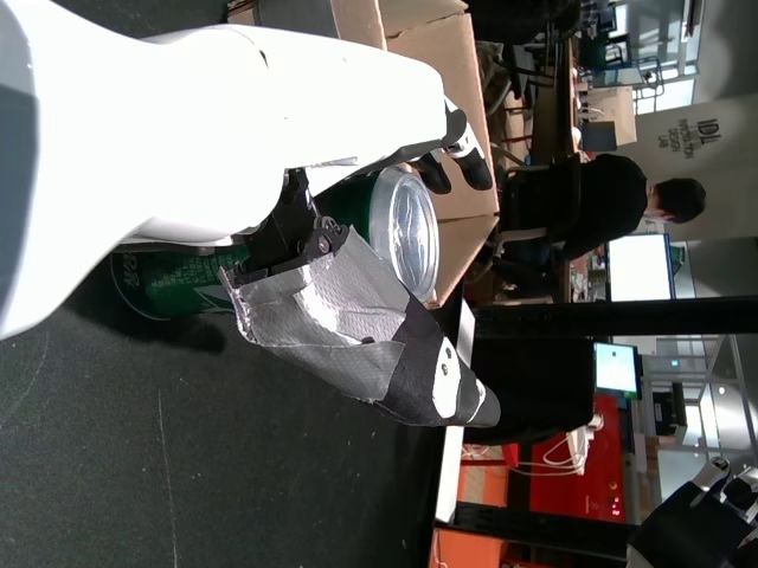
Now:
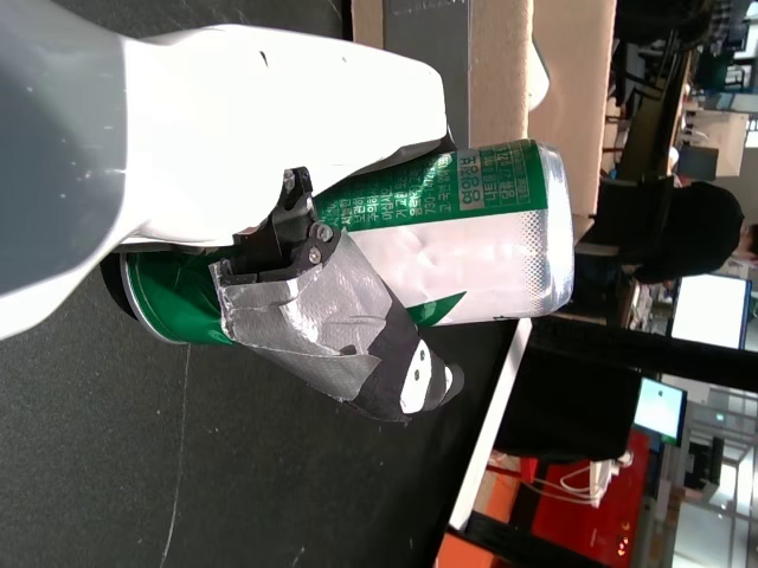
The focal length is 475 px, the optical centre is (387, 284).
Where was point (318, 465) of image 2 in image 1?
[298, 488]
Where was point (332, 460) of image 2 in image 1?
[310, 481]
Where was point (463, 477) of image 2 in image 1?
[440, 473]
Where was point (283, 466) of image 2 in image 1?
[266, 495]
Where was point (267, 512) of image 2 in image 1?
[260, 540]
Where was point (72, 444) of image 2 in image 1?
[73, 513]
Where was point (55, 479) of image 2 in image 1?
[63, 547]
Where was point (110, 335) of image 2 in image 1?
[89, 411]
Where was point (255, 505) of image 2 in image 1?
[248, 536]
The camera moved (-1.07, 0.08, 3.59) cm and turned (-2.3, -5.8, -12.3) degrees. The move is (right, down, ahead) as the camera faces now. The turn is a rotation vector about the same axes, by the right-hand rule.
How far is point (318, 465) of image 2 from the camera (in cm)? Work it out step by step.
Match in image 1: (298, 488)
Lens distortion: small
Without the rotation = (298, 488) rotated by (2.3, 5.8, 12.3) degrees = (310, 445)
Parallax in y = 445 - 465 = -20 px
Pixels from centre = 445 - 284 = 161 px
Depth = (focal length * move down - pixels from centre * move ahead) / parallax = (475 * 0.08 - 161 * 3.59) / (-20) = (38 - 577.99) / (-20) = -539.99 / (-20) = 27.0 cm
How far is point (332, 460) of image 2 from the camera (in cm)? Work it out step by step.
Match in image 1: (310, 481)
Lens distortion: small
Without the rotation = (310, 481) rotated by (2.3, 5.8, 12.3) degrees = (322, 441)
Parallax in y = 441 - 460 = -19 px
Pixels from centre = 441 - 284 = 157 px
Depth = (focal length * move down - pixels from centre * move ahead) / parallax = (475 * 0.08 - 157 * 3.59) / (-19) = (38 - 563.63) / (-19) = -525.63 / (-19) = 27.7 cm
